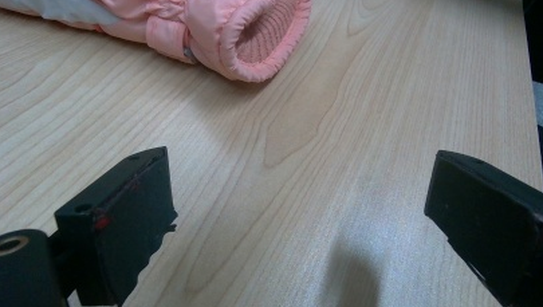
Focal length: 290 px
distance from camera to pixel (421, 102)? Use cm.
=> I'd say 17.2cm.
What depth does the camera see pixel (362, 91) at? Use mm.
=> The camera is 171mm from pixel (362, 91).
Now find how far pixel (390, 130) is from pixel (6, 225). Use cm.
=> Around 17.0cm, point to point.
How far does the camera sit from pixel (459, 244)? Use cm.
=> Roughly 8.0cm from the viewpoint.
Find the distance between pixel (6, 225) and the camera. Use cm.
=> Around 10.2cm.
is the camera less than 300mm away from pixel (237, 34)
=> Yep.
